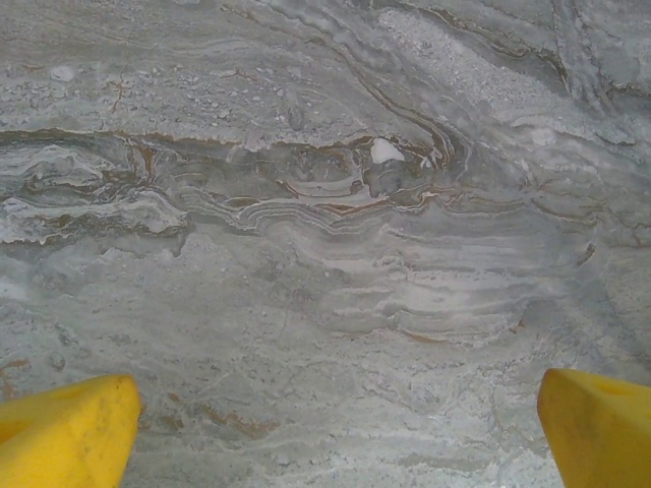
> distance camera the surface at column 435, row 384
19.8 cm.
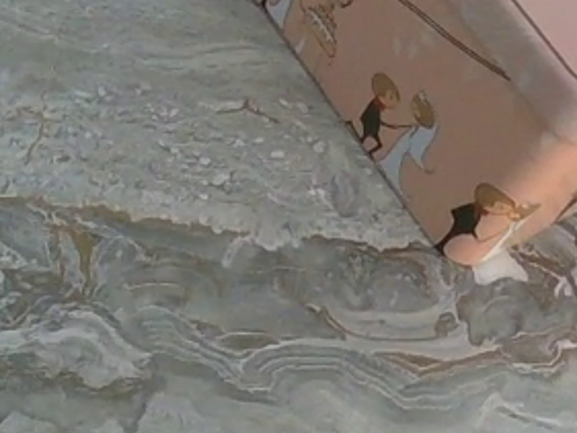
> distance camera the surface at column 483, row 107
22.4 cm.
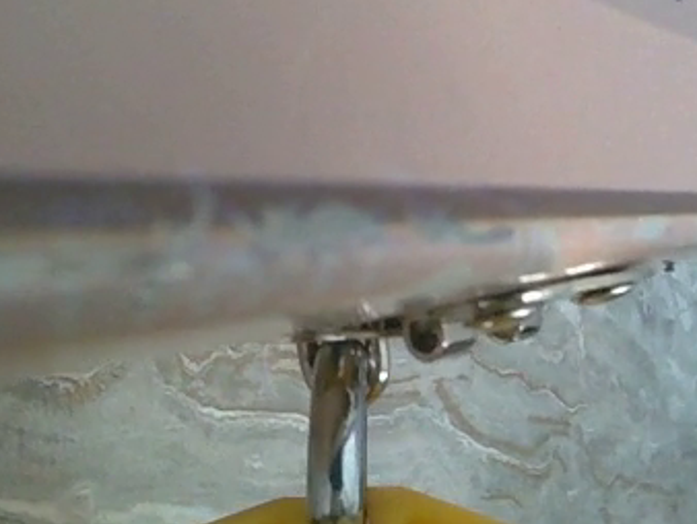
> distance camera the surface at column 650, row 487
26.7 cm.
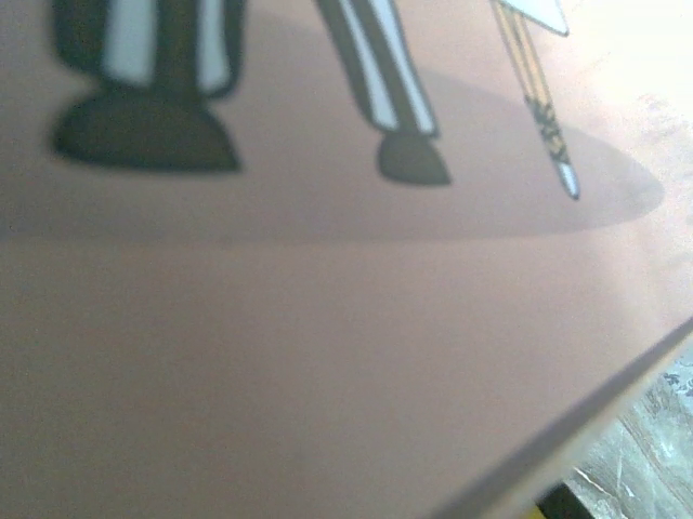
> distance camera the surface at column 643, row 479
24.6 cm.
